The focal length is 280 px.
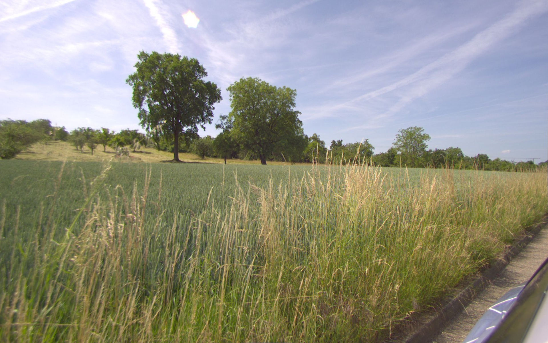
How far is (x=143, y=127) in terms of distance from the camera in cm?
5310

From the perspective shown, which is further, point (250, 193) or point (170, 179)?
point (170, 179)

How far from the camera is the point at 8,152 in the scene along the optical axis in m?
30.7

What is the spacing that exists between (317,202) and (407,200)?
1810 mm

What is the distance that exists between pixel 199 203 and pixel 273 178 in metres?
6.25

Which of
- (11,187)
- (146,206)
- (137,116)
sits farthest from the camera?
(137,116)

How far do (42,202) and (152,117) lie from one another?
4810 centimetres

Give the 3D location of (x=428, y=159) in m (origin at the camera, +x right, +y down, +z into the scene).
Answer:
(40.24, -2.14, 72.15)

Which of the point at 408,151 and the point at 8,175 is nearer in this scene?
the point at 8,175

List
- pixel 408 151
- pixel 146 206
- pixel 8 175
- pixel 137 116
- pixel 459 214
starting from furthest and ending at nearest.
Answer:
pixel 408 151
pixel 137 116
pixel 8 175
pixel 459 214
pixel 146 206

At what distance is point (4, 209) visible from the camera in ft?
12.0

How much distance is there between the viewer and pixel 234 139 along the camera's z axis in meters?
49.2

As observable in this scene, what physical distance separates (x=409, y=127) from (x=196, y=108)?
57099mm

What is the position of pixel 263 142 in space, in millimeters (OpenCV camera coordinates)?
(-1130, -4391, 50061)

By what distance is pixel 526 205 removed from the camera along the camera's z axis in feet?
22.7

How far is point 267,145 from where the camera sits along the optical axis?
4792 centimetres

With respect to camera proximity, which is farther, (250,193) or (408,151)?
(408,151)

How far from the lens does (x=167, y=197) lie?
4.81 m

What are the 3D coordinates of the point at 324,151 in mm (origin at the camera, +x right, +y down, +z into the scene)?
(14380, -4282, 74803)

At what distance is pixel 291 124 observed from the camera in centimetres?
5216

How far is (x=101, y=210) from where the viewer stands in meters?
3.58

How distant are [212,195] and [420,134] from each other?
81.7 meters

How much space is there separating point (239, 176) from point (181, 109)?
153 ft
